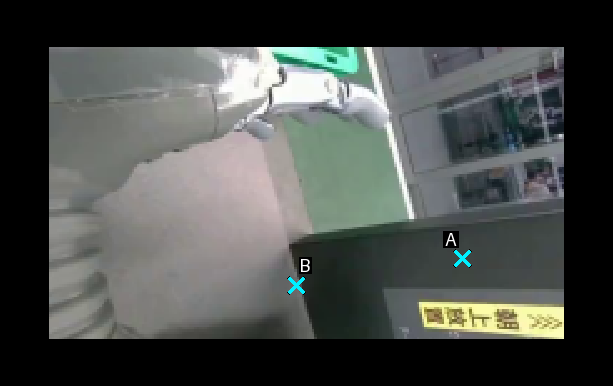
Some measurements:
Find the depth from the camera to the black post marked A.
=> It's about 21.0 centimeters away.
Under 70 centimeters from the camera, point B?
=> yes
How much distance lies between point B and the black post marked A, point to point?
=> About 15.9 centimeters, straight-line.
